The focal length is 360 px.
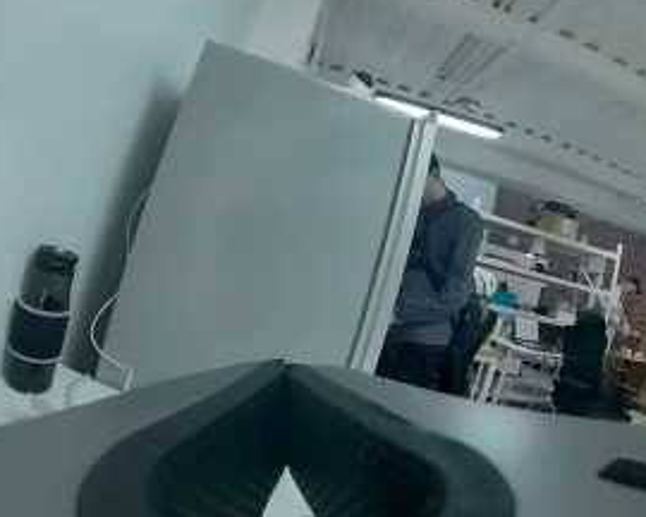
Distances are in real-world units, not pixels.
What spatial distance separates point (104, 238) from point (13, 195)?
1.035ft

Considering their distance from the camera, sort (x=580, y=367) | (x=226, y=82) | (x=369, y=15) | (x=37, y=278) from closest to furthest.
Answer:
(x=37, y=278) → (x=226, y=82) → (x=369, y=15) → (x=580, y=367)

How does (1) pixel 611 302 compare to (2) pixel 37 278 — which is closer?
(2) pixel 37 278

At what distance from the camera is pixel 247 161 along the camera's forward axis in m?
0.69

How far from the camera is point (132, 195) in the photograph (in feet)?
2.61

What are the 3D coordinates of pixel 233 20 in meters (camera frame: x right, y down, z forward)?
(-0.299, -0.794, 1.021)

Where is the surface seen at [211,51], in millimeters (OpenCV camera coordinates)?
(-230, -423, 644)

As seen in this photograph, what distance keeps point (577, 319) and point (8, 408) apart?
3551 mm

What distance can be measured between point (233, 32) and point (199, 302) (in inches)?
37.40

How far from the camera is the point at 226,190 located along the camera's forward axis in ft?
2.25

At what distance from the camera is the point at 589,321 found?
2754mm

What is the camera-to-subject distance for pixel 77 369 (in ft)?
2.49

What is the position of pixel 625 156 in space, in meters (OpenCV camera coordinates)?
(3.346, -0.932, 3.280)

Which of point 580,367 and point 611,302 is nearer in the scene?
point 580,367

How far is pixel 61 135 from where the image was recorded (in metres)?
0.47

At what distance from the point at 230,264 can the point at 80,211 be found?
0.31 m

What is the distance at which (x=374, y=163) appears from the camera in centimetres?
75.9

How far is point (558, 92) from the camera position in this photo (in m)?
2.60

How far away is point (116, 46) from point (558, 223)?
4.13m

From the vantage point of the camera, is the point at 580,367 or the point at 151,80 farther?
the point at 580,367

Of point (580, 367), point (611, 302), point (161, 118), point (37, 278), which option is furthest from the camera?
point (611, 302)

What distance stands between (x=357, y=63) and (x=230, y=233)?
3.16 meters

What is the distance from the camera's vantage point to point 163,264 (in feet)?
2.21
